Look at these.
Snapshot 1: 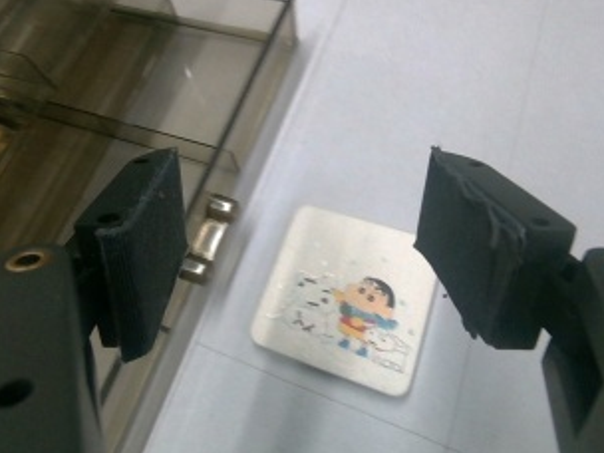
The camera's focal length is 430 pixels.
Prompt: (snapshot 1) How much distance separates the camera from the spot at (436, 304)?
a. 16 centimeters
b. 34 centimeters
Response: a.

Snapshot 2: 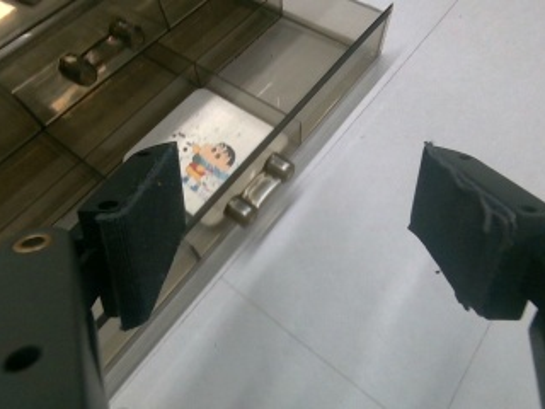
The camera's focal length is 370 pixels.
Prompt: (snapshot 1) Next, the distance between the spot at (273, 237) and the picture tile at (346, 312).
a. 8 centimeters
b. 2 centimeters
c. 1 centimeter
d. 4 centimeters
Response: d.

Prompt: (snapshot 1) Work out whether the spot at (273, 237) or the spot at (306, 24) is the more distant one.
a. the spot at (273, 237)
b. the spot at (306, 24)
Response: b.

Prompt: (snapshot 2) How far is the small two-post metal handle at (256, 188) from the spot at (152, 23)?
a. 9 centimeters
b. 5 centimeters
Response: a.

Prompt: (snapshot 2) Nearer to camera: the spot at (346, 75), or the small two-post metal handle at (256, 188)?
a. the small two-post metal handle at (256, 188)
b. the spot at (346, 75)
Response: a.

